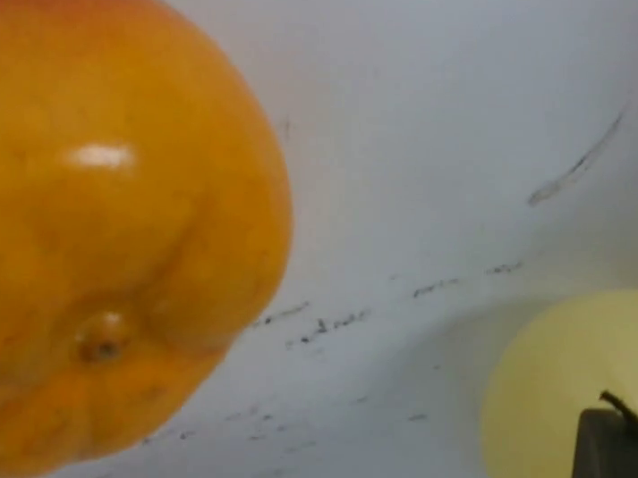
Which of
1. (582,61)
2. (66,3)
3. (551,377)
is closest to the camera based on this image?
(66,3)

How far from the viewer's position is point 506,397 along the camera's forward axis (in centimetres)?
14.7

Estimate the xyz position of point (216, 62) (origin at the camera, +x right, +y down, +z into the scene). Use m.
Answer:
(-0.016, -0.028, 0.131)

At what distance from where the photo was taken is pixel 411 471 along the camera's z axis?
173mm

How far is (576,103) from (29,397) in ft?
0.375

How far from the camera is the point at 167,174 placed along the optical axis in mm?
115

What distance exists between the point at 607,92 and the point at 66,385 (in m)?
0.115

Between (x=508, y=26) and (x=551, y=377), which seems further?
(x=508, y=26)

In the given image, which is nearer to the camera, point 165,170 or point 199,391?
point 165,170

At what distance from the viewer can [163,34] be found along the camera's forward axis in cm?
12.0

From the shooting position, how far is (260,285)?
0.439 ft

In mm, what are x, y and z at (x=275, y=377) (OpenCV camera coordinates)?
(-9, 30, 176)

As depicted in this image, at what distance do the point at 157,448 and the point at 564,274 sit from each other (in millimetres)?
96

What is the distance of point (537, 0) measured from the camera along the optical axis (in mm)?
161

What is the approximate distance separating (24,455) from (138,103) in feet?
0.177

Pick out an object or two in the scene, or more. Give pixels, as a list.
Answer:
- bun [630, 396]

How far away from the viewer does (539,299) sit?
166mm

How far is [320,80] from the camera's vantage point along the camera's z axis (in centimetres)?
16.8
